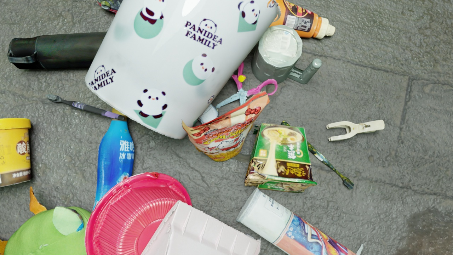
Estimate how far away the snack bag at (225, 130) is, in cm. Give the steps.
Edge pixels: (184, 130), (269, 99)
Physical size ≈ 15.0 cm
Size in the image = √((269 - 184)² + (130 - 99)²) = 90 px
Focal length ≈ 320 px
Depth = focal length × physical size / size in the image = 320 × 15.0 / 90 = 53.3 cm
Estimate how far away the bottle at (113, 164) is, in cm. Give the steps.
Edge pixels: (126, 119), (93, 208)
Physical size ≈ 17.6 cm
Size in the image = √((126 - 93)² + (208 - 119)²) = 95 px
Depth = focal length × physical size / size in the image = 320 × 17.6 / 95 = 59.3 cm
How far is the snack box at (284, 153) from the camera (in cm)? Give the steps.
Edge pixels: (244, 183), (316, 183)
Physical size ≈ 13.1 cm
Size in the image = 316 - 244 = 72 px
Depth = focal length × physical size / size in the image = 320 × 13.1 / 72 = 58.2 cm
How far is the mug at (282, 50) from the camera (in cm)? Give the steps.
Edge pixels: (251, 62), (321, 62)
Physical size ≈ 13.3 cm
Size in the image = 321 - 251 = 70 px
Depth = focal length × physical size / size in the image = 320 × 13.3 / 70 = 60.8 cm
